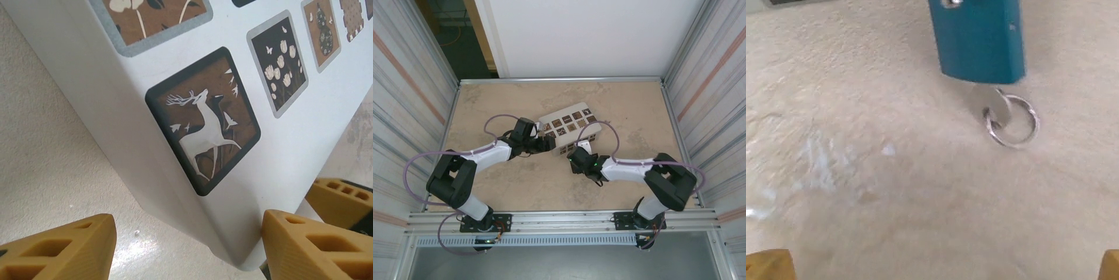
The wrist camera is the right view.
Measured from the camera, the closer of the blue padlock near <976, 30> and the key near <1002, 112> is the blue padlock.
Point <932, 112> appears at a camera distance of 0.122 meters.
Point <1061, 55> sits 0.126 meters from the camera.
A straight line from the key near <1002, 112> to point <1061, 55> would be 0.026 meters long.
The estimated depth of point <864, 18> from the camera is 0.126 meters.
